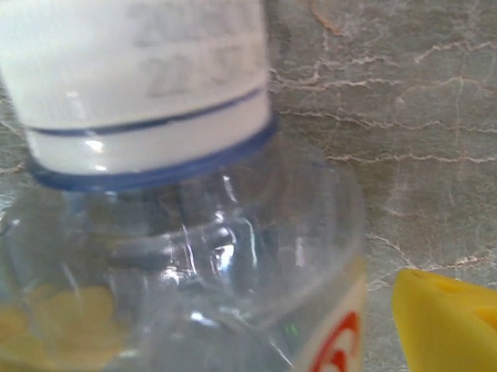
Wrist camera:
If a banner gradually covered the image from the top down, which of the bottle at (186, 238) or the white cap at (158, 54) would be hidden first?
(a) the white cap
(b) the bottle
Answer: (a) the white cap
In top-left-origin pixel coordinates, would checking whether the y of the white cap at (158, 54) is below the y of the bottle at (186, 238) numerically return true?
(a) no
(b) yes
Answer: (b) yes
